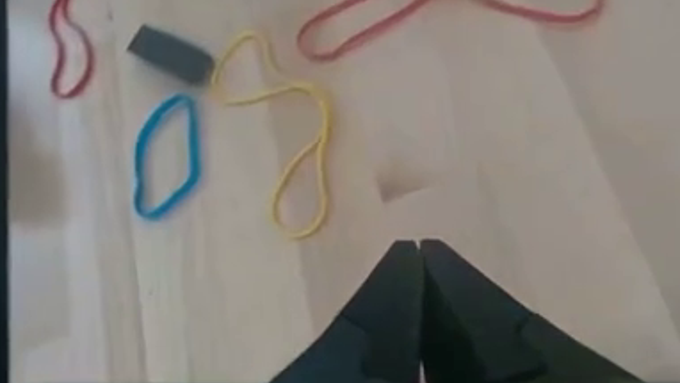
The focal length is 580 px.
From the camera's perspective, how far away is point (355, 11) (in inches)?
11.90

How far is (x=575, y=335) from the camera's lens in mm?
219

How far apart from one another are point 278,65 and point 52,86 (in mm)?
167

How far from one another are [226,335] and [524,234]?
0.476 ft

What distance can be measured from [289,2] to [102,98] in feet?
0.43

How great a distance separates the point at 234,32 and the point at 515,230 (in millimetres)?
195

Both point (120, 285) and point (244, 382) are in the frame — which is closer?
point (244, 382)

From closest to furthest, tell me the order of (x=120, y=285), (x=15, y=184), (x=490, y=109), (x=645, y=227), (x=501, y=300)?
(x=501, y=300) < (x=645, y=227) < (x=490, y=109) < (x=120, y=285) < (x=15, y=184)

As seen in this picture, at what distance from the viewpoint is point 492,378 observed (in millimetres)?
67

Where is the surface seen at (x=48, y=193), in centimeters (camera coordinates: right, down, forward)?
(-17.4, 0.1, 35.2)

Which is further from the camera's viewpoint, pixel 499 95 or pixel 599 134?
pixel 499 95

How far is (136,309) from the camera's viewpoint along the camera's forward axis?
30.3cm

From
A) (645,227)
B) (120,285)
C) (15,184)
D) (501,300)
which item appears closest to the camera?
(501,300)

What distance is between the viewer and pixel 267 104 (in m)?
0.31

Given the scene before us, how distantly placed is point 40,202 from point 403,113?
0.23 m

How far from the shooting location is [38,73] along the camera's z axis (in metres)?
0.39

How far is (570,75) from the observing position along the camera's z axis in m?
0.25

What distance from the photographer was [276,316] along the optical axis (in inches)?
10.66

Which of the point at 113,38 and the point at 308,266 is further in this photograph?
the point at 113,38

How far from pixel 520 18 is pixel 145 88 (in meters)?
0.22

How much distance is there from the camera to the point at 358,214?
10.58 inches

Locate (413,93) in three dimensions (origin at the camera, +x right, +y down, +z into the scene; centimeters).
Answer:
(3.6, -4.7, 27.5)

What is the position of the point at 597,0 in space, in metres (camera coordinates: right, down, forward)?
(0.116, -0.086, 0.252)
